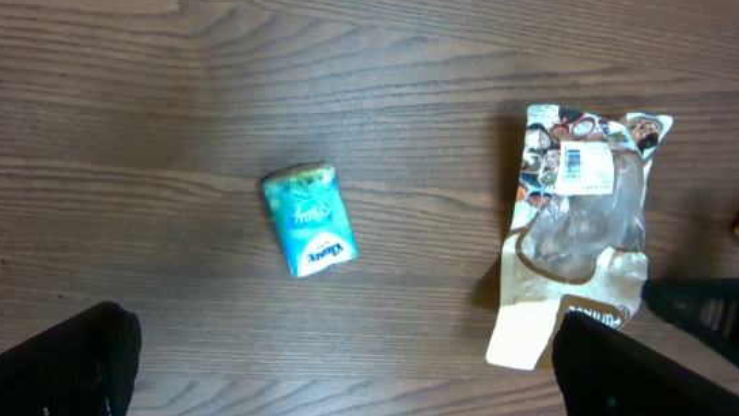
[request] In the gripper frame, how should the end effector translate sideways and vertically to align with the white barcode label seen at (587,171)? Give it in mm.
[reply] right by 179 millimeters, down by 67 millimeters
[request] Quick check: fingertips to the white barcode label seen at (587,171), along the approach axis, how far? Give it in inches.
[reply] roughly 8.6 inches
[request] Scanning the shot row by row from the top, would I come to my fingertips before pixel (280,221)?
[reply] no
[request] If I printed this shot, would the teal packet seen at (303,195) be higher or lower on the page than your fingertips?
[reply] higher
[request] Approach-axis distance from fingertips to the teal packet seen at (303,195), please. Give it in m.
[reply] roughly 0.201 meters
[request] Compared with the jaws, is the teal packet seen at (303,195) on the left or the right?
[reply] left
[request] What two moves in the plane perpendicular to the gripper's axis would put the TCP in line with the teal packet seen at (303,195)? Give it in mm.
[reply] left by 28 millimeters, down by 77 millimeters
